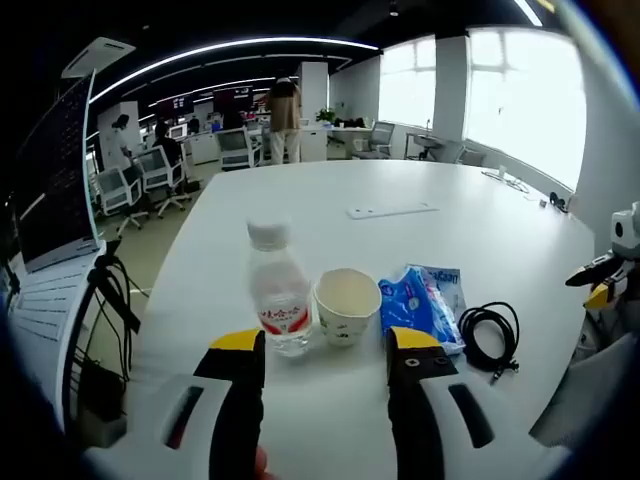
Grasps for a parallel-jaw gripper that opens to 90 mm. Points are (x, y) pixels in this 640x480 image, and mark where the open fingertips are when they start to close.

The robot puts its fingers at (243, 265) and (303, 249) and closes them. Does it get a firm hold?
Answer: Yes

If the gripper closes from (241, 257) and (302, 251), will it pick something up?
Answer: Yes

